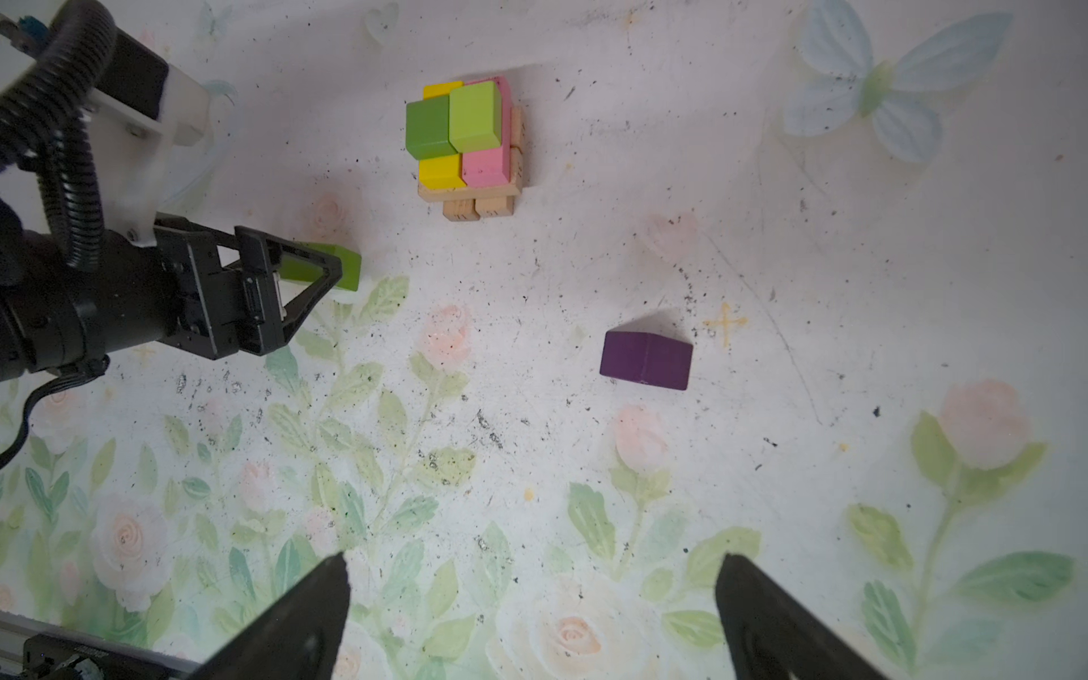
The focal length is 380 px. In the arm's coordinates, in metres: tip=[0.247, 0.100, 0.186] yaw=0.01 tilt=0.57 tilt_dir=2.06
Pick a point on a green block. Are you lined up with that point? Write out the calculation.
Green block: pixel (349, 268)
Spot straight below the gripper: (601, 445)
Offset right in the image ≈ -0.200 m
Offset up in the image ≈ 0.127 m
Image right, in the arm's axes = (cos(yaw), sin(yaw)) = (cos(0.01), sin(0.01)) = (1.000, 0.010)
Image up, in the arm's axes = (-sin(yaw), cos(yaw)) = (-0.010, 1.000)
Move = offset right × image right + offset up × image up = -0.200 × (1.000, 0.010) + 0.127 × (-0.010, 1.000) = (-0.201, 0.125) m
Goal = tip + move = (0.247, 0.100) + (-0.201, 0.125) = (0.046, 0.225) m
Distance to move = √((-0.201)² + 0.125²) = 0.237 m
Lined up (within 0.02 m)? 0.237 ≥ 0.02, so no
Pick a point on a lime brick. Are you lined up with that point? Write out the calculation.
Lime brick: pixel (476, 115)
Spot straight below the gripper: (601, 445)
Offset right in the image ≈ -0.067 m
Offset up in the image ≈ 0.193 m
Image right, in the arm's axes = (cos(yaw), sin(yaw)) = (cos(0.01), sin(0.01)) = (1.000, 0.010)
Image up, in the arm's axes = (-sin(yaw), cos(yaw)) = (-0.010, 1.000)
Move = offset right × image right + offset up × image up = -0.067 × (1.000, 0.010) + 0.193 × (-0.010, 1.000) = (-0.069, 0.192) m
Goal = tip + move = (0.247, 0.100) + (-0.069, 0.192) = (0.178, 0.292) m
Distance to move = √((-0.069)² + 0.192²) = 0.204 m
Lined up (within 0.02 m)? 0.204 ≥ 0.02, so no
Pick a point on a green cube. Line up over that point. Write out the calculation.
Green cube: pixel (428, 126)
Spot straight below the gripper: (601, 445)
Offset right in the image ≈ -0.100 m
Offset up in the image ≈ 0.192 m
Image right, in the arm's axes = (cos(yaw), sin(yaw)) = (cos(0.01), sin(0.01)) = (1.000, 0.010)
Image up, in the arm's axes = (-sin(yaw), cos(yaw)) = (-0.010, 1.000)
Move = offset right × image right + offset up × image up = -0.100 × (1.000, 0.010) + 0.192 × (-0.010, 1.000) = (-0.102, 0.191) m
Goal = tip + move = (0.247, 0.100) + (-0.102, 0.191) = (0.145, 0.291) m
Distance to move = √((-0.102)² + 0.191²) = 0.217 m
Lined up before moving (within 0.02 m)? 0.217 ≥ 0.02, so no
